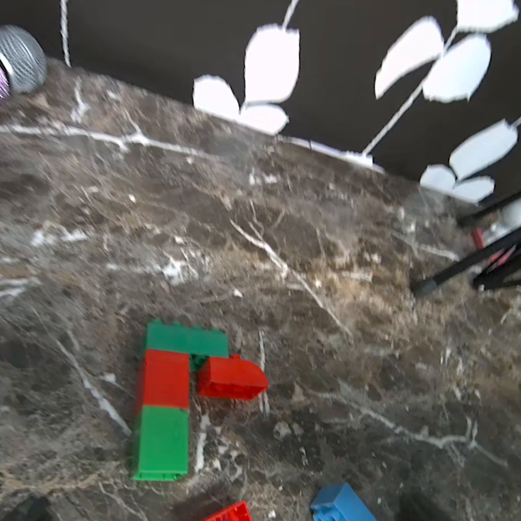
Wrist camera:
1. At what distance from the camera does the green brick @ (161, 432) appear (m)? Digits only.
0.244
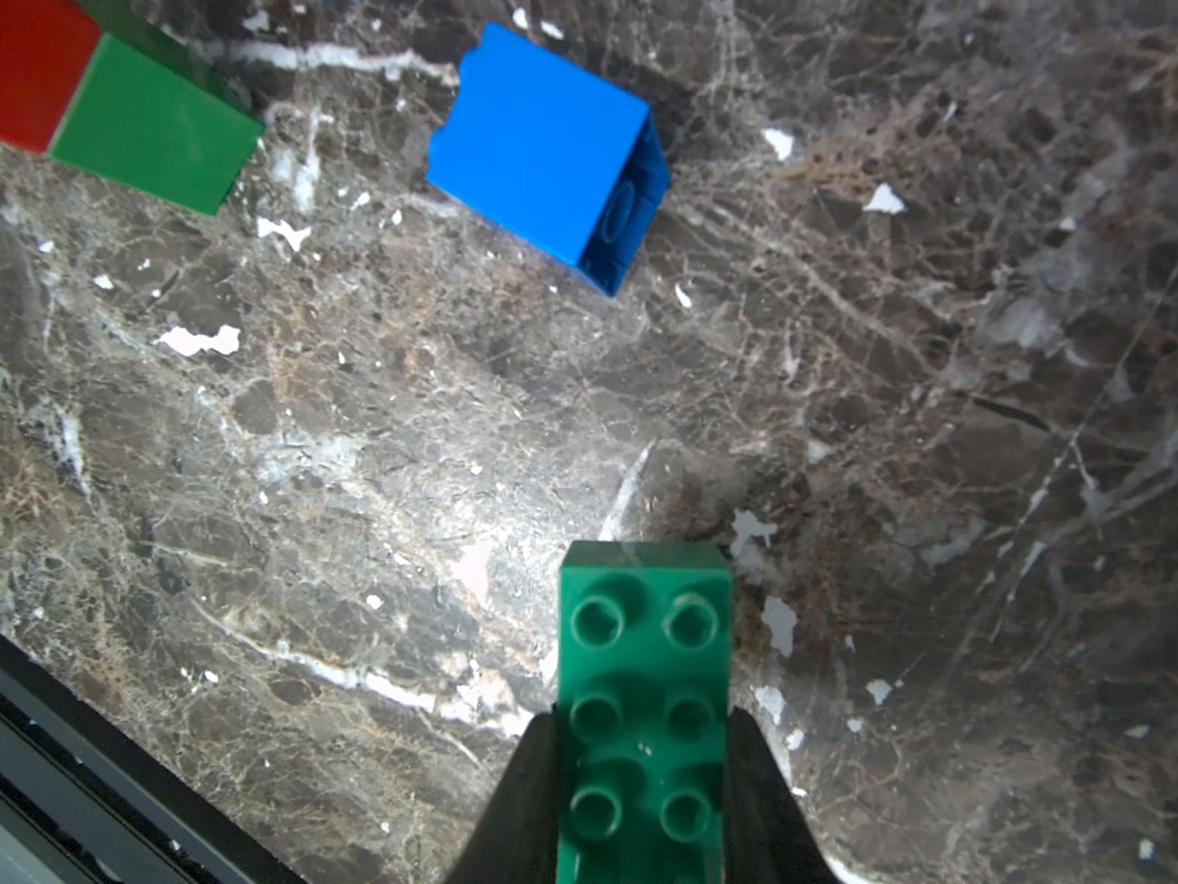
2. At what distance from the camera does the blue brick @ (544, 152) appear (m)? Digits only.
0.099
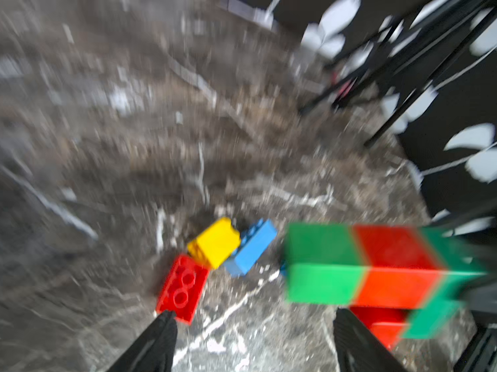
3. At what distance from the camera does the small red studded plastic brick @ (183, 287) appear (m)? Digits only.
0.205
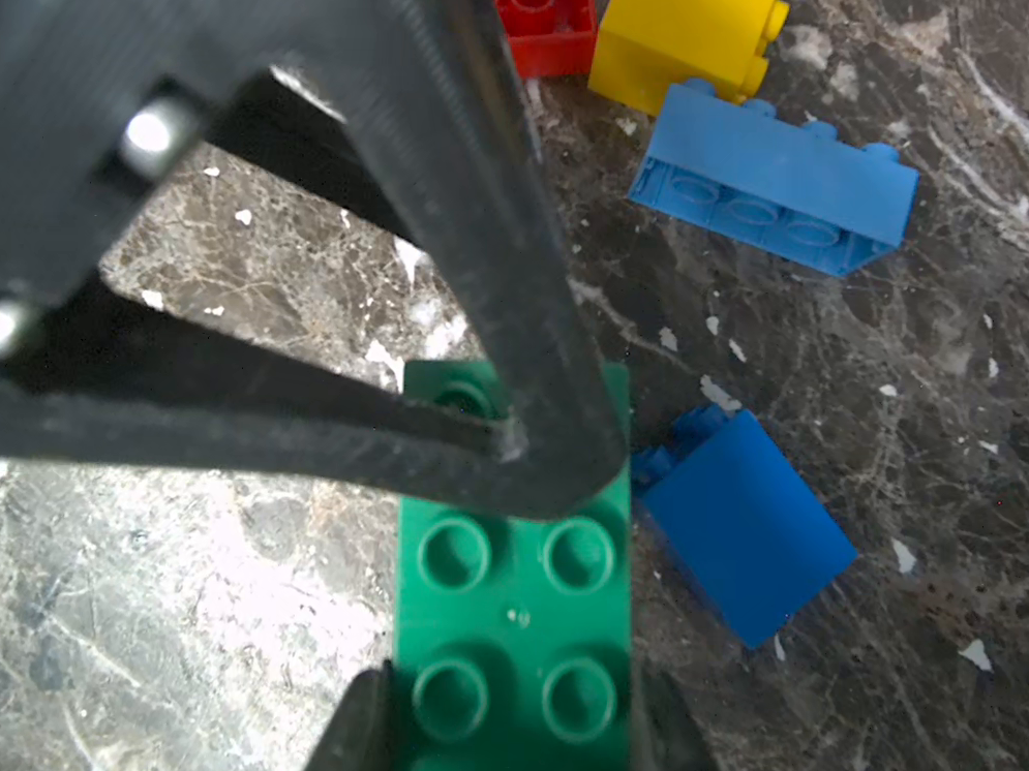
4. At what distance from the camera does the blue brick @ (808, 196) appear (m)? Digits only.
0.168
